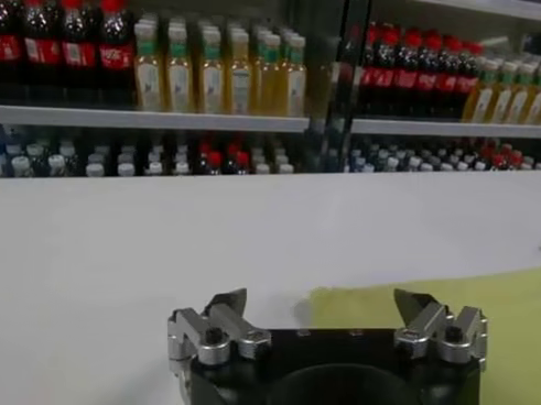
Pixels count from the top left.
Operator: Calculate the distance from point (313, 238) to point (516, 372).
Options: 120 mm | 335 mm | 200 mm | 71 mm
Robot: 200 mm
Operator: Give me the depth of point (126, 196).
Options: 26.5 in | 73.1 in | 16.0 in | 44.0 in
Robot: 16.0 in
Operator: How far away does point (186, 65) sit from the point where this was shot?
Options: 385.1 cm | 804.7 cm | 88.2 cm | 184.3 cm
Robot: 88.2 cm
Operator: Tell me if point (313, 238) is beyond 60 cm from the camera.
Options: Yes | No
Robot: No
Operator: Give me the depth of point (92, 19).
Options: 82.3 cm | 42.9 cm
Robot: 82.3 cm
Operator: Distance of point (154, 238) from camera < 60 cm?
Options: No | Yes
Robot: Yes
